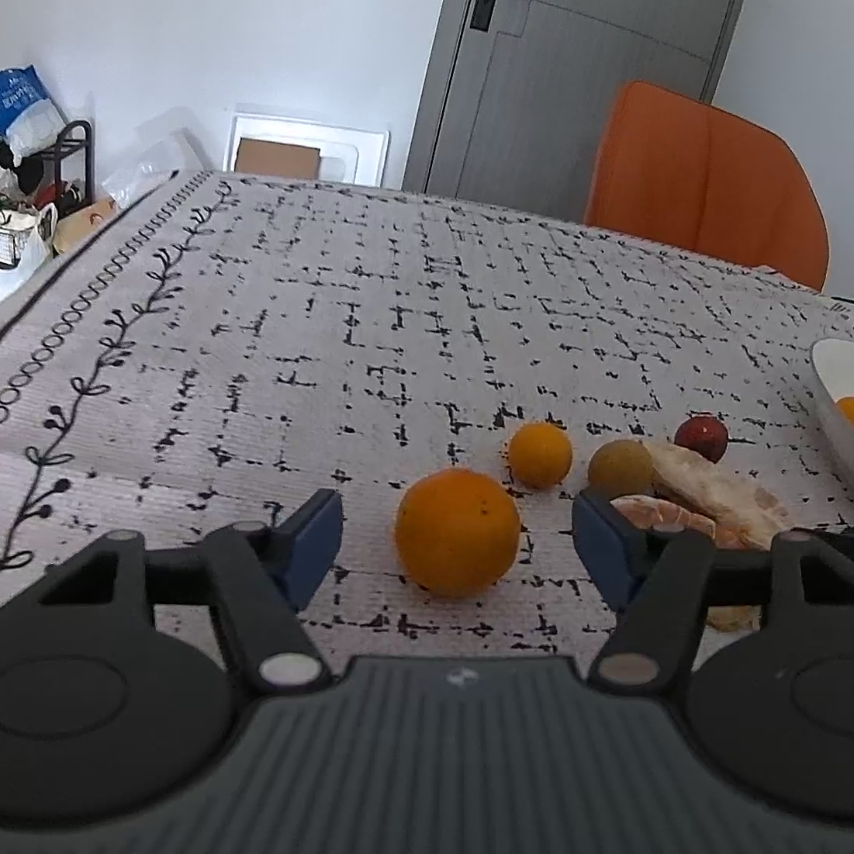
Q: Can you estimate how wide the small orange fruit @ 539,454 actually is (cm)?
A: 2.6 centimetres
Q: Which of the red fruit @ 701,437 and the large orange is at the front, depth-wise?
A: the large orange
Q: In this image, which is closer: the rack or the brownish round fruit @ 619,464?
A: the brownish round fruit
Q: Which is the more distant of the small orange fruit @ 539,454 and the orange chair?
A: the orange chair
